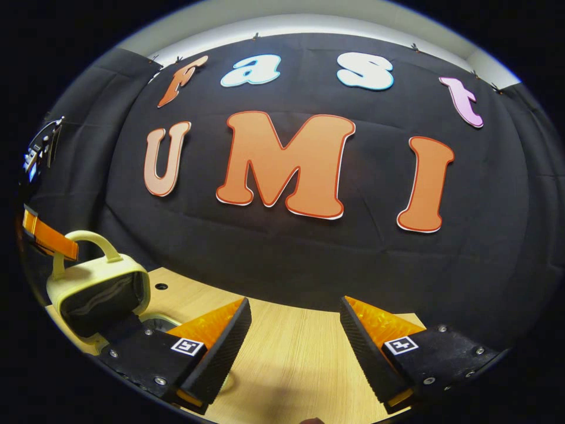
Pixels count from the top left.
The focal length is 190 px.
Prompt: Estimate the true distance between the spot at [300, 96] and the spot at [263, 314]. Tell me briefly.
Response: About 0.731 meters, straight-line.

Prompt: what is distance of the spot at [300, 96] to the camera
Tell me briefly.
Response: Roughly 0.430 meters.

Prompt: Give me the range from the camera to the spot at [295, 235]. Tell me briefly.
Response: Around 0.482 meters.

